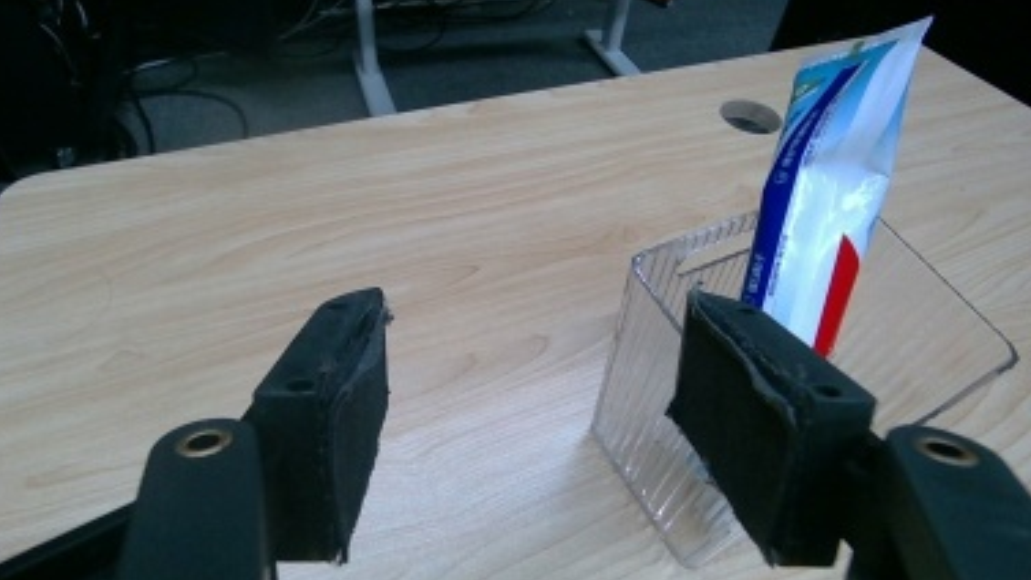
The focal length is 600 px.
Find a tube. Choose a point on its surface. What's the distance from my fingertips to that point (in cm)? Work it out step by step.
Where the fingertips would meet: pixel (526, 340), depth ≈ 11.4 cm
Tube: pixel (824, 190), depth ≈ 21.3 cm
Forward = object depth - fingertip depth = 21.3 - 11.4 = 9.9 cm
Right of the fingertips ≈ 11.6 cm
Down from the fingertips ≈ -4.8 cm
Straight-line distance = √(forward² + right² + down²) = √(9.9² + 11.6² + (-4.8)²) = 16.0 cm
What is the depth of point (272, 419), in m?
0.07
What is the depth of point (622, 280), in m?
0.36
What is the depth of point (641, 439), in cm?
24.6
